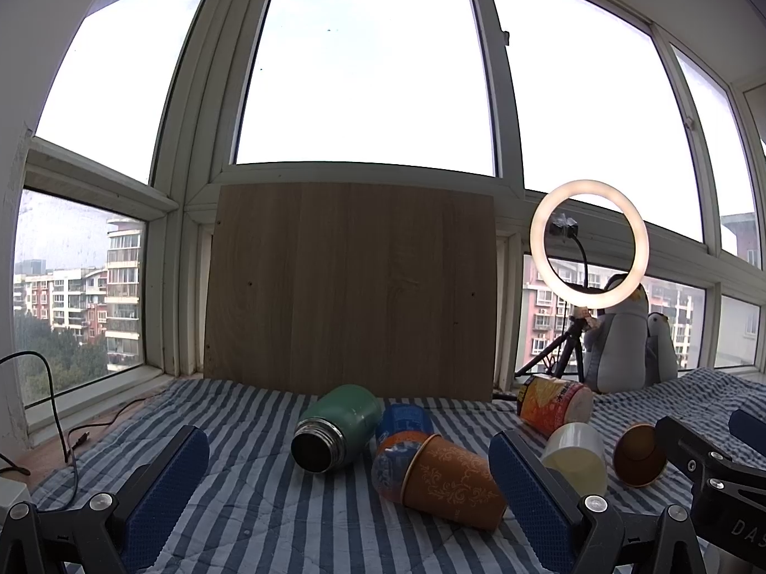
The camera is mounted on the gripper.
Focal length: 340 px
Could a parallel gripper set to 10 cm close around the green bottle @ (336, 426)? yes
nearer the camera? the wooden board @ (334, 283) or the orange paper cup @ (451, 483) the orange paper cup
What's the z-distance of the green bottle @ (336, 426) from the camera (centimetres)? 32.5 cm
